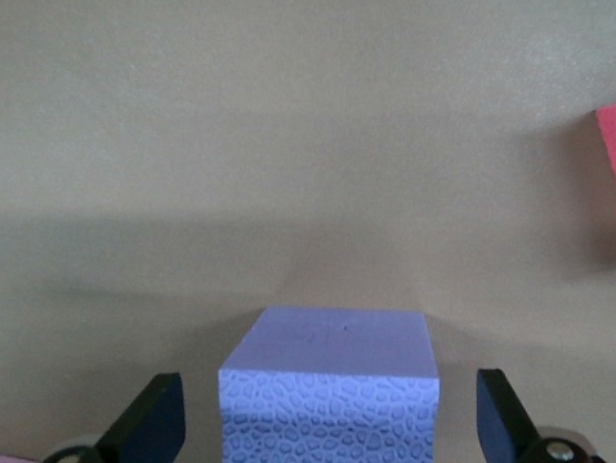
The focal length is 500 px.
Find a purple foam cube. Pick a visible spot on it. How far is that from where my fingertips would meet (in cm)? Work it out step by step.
Where the fingertips would meet: at (331, 379), depth: about 16.4 cm
Purple foam cube: at (330, 390), depth: about 13.0 cm
Ahead = object depth - fingertip depth = 13.0 - 16.4 = -3.4 cm
Right of the fingertips: about 0.2 cm
Down from the fingertips: about -1.0 cm
Total distance = sqrt(ahead^2 + right^2 + down^2) = sqrt((-3.4)^2 + 0.2^2 + (-1.0)^2) = 3.5 cm
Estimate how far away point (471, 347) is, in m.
0.191
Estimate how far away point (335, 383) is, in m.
0.130
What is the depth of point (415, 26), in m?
0.184
